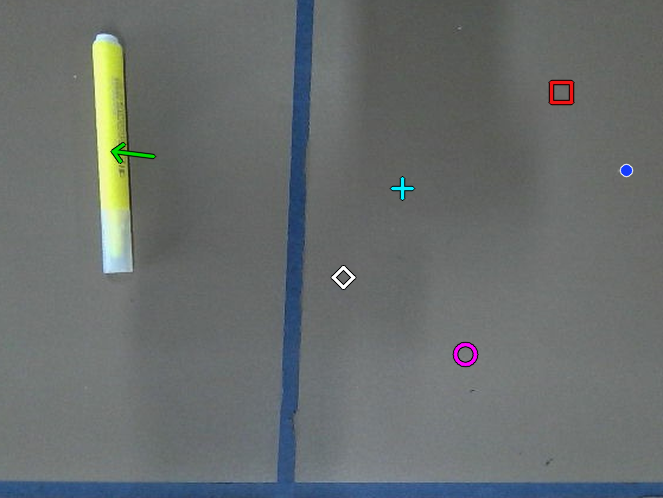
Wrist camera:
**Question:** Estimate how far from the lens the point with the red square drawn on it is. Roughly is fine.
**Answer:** 33 centimeters

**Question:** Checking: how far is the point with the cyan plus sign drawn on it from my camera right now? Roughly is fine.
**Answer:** 33 centimeters

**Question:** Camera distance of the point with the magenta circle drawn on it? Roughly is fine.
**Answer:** 33 centimeters

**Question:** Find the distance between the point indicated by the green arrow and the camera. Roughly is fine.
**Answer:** 31 centimeters

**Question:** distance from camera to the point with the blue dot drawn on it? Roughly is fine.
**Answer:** 34 centimeters

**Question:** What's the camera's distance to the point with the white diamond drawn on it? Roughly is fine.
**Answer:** 33 centimeters

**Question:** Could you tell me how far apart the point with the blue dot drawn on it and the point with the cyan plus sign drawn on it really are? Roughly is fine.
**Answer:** 14 centimeters

